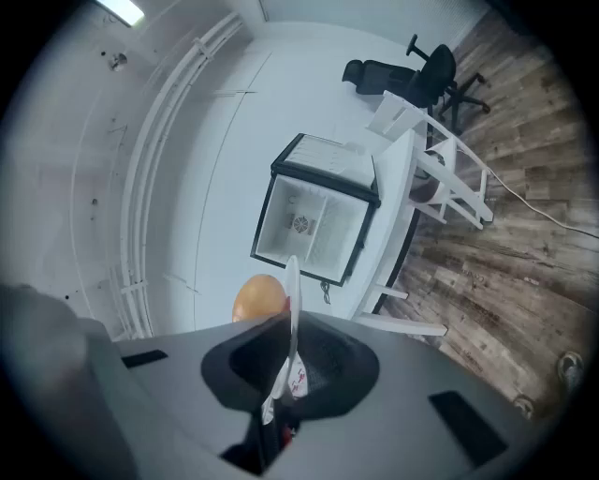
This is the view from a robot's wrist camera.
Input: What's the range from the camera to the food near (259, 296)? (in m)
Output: 0.140 m
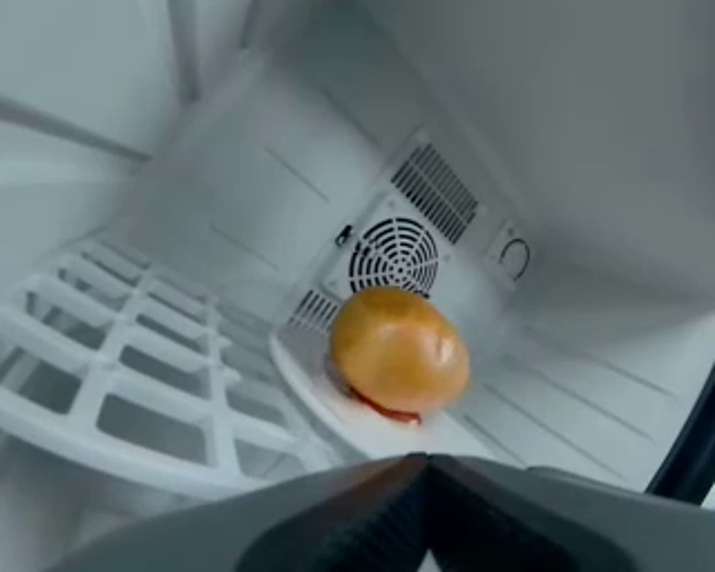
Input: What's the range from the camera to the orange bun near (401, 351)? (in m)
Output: 0.155 m
